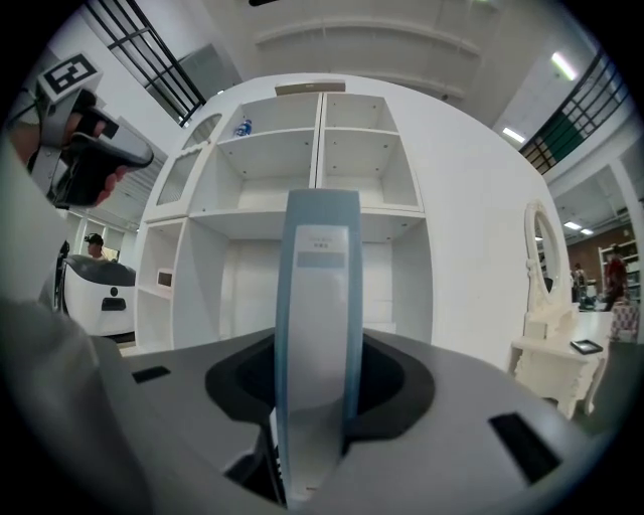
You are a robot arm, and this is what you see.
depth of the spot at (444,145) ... 62.9 cm
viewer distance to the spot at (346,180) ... 63.3 cm
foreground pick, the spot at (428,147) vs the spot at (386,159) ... the spot at (386,159)
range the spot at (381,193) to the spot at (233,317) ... 84.0 cm
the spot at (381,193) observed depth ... 61.1 cm
